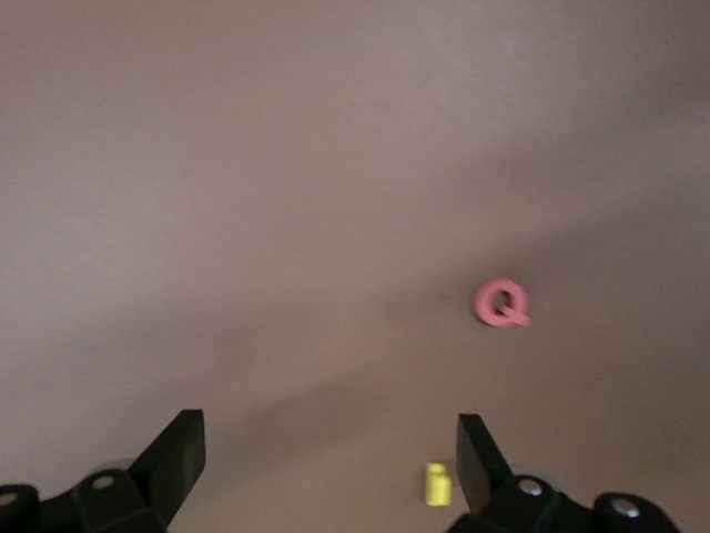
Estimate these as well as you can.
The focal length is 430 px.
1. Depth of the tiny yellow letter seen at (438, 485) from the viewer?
0.304 metres.
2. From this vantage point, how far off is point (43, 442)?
Close to 0.301 metres.
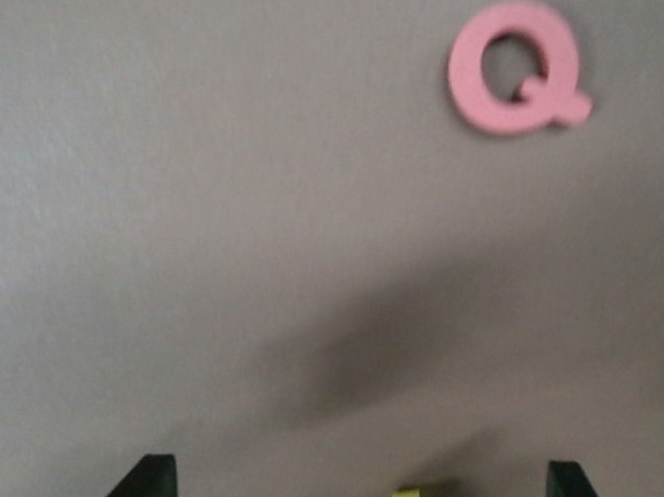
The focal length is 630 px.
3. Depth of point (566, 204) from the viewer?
0.167 metres.
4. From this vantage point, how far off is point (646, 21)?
Close to 0.154 metres.
